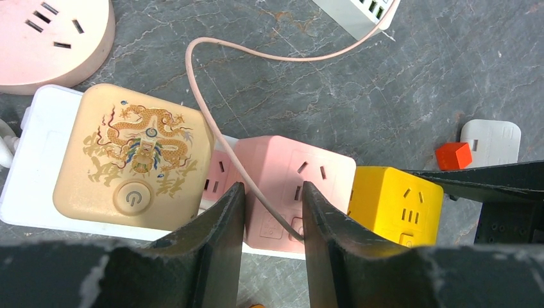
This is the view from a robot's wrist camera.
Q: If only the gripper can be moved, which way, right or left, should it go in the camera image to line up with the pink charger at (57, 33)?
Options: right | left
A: left
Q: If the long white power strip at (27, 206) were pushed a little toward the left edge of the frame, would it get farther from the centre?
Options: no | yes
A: yes
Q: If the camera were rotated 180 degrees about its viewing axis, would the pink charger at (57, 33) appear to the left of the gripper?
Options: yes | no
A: no
